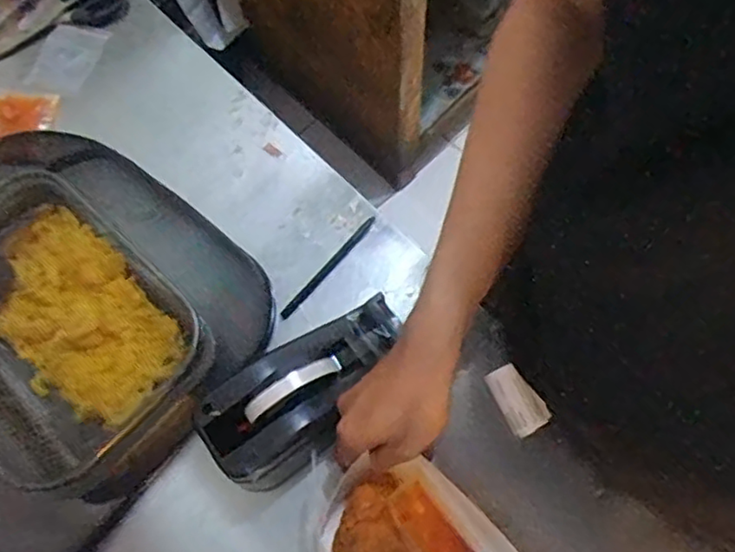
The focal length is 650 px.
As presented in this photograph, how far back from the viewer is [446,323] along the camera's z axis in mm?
464

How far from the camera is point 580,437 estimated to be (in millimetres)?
583

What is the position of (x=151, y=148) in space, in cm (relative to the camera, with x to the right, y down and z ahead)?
(-22.9, -13.5, 68.0)

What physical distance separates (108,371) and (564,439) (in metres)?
0.41

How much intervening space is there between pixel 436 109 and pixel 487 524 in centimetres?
107.9

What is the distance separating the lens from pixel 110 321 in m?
0.60

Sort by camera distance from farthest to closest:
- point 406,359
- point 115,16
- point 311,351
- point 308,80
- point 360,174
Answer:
point 360,174
point 308,80
point 115,16
point 311,351
point 406,359

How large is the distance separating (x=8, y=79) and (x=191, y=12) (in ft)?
2.17

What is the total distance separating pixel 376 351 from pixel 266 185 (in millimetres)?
244

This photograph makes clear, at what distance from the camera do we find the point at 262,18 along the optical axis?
129.9cm

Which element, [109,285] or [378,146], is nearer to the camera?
[109,285]

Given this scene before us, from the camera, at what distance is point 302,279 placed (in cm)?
64.8

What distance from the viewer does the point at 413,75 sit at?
1.18 m

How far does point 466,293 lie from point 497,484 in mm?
210

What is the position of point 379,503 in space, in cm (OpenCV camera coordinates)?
(0.9, 18.2, 52.5)

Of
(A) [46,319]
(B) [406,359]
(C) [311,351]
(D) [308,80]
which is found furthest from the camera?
(D) [308,80]

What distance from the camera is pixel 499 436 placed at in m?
0.58

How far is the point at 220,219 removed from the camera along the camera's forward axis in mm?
665

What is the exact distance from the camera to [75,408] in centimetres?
58.8

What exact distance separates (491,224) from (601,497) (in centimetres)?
28.1

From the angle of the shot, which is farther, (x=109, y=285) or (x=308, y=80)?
(x=308, y=80)

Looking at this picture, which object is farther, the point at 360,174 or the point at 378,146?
the point at 360,174

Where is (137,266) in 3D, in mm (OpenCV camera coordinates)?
(-223, -10, 621)
